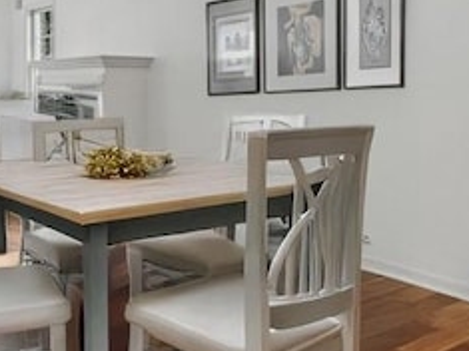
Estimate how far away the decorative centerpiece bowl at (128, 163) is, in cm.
212.5
